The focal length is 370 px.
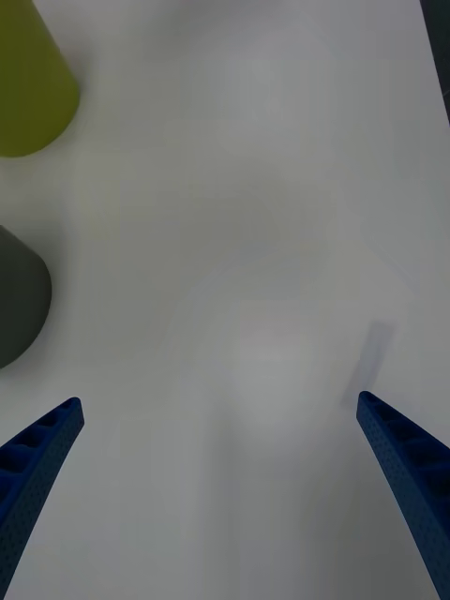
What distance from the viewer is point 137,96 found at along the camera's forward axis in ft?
1.589

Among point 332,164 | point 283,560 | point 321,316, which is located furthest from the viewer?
point 332,164

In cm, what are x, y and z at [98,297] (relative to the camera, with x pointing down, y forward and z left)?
(-0.5, 40.4, 13.7)

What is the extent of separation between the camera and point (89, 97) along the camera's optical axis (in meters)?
0.503

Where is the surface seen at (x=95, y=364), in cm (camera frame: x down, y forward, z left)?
(6.4, 38.0, 13.3)

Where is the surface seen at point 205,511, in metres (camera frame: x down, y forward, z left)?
(0.178, 0.312, 0.015)

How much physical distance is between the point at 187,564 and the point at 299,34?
591 mm

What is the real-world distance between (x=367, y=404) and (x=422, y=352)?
20.3 centimetres

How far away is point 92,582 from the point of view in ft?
1.023

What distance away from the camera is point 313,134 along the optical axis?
16.28 inches

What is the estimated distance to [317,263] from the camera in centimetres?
36.4

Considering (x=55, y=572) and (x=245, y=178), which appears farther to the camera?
(x=245, y=178)

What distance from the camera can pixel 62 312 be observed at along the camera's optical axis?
409mm

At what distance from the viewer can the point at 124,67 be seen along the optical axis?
1.662 feet

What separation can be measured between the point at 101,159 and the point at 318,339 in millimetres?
346

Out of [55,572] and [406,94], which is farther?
[406,94]

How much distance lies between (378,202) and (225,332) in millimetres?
204

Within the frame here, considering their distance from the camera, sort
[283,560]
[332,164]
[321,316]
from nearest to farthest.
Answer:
[283,560] < [321,316] < [332,164]

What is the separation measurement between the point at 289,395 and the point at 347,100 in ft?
1.107

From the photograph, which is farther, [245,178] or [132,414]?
[245,178]

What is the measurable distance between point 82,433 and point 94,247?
204mm

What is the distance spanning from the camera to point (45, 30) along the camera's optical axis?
0.422 metres

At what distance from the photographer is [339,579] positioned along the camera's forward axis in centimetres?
27.5
